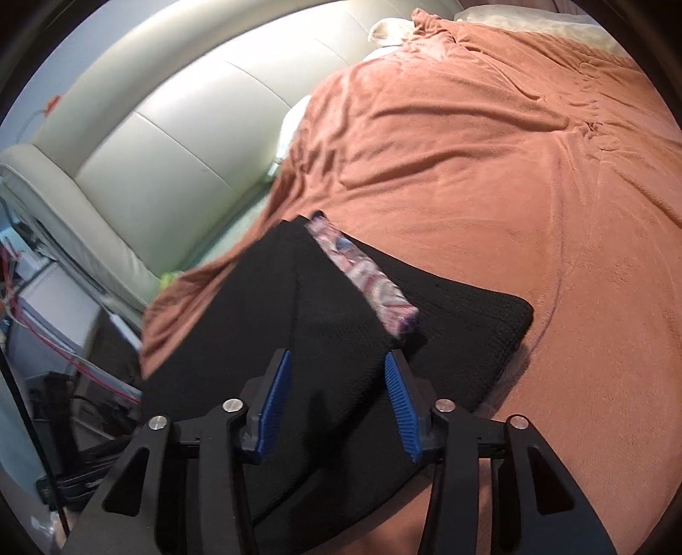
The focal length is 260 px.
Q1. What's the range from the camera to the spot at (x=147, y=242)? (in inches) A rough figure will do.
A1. Roughly 18 inches.

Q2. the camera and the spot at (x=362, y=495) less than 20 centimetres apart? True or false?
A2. True.

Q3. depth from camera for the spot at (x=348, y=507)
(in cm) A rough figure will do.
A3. Maybe 11 centimetres.

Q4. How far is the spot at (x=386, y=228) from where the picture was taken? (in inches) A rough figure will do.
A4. 10 inches or so.

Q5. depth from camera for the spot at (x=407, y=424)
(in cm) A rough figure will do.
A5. Somewhere near 8 centimetres.

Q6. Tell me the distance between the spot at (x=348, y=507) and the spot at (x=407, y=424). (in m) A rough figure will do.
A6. Roughly 0.07 metres.

